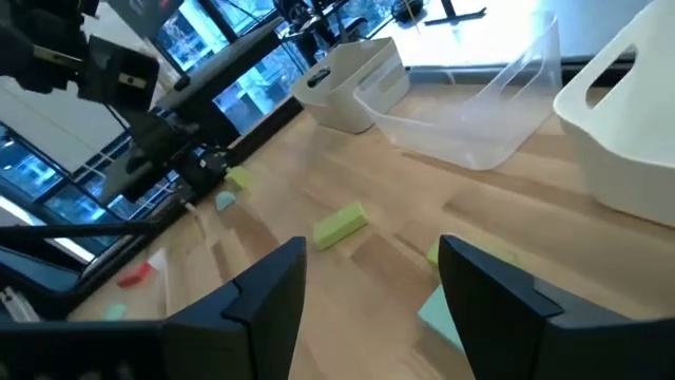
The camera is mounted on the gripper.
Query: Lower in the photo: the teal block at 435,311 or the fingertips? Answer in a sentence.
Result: In the photo, the teal block at 435,311 appears lower than the fingertips.
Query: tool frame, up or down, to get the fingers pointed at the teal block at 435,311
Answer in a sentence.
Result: In the gripper frame, pointing straight at the teal block at 435,311 requires the gripper to move down.
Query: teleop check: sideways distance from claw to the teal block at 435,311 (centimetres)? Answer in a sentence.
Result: In the left-right direction, the teal block at 435,311 is displaced from the claw by 5.2 cm right.
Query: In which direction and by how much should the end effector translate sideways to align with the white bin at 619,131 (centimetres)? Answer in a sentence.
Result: The left-right offset of the white bin at 619,131 with respect to the end effector is 19.6 cm right.
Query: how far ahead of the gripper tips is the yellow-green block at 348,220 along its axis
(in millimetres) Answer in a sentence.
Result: In the gripper's forward direction, the gap from the tips to the yellow-green block at 348,220 measures 235 mm.
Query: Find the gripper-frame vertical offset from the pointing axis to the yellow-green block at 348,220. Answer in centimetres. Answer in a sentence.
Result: For the arm to point straight at the yellow-green block at 348,220, its up/down shift in the gripper's frame is 10.2 cm down.
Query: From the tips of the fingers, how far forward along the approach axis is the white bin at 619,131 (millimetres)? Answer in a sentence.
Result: The white bin at 619,131 lies ahead of the gripper tips, along the gripper axis, by 158 mm.
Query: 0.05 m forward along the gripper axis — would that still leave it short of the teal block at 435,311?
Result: yes
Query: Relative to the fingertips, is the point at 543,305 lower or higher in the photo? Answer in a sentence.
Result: The point at 543,305 is lower in the photo.
